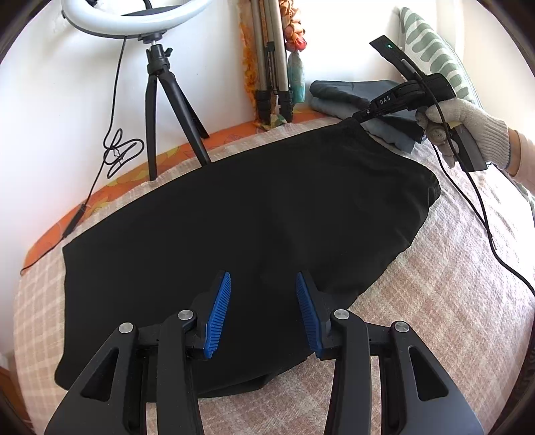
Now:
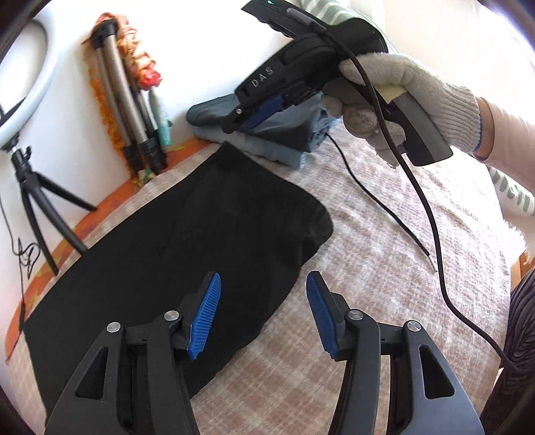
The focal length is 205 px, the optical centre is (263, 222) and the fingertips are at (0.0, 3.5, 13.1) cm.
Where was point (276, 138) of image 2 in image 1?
[399, 125]
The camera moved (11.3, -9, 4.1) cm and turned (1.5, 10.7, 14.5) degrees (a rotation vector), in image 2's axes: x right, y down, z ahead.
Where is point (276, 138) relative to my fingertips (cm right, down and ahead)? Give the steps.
In image 1: (399, 125)
Lens distortion: too large to triangulate
Depth by eye: about 26.2 cm
Right of the camera: about 1.8 cm
Down from the camera: about -11.6 cm
From the fingertips = (right, down, depth) - fingertips = (1.8, -11.6, 26.2) - (0.0, 3.5, 13.1) = (1.8, -15.1, 13.1) cm
Between the fingers? no
